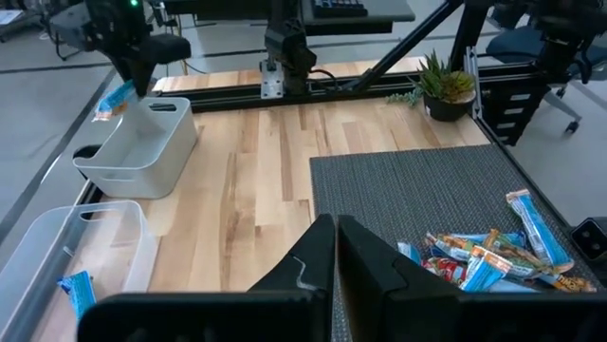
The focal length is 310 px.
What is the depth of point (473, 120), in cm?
63.7
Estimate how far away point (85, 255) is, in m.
0.451
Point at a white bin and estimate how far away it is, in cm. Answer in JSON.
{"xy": [134, 169], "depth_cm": 46.3}
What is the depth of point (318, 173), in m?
0.549
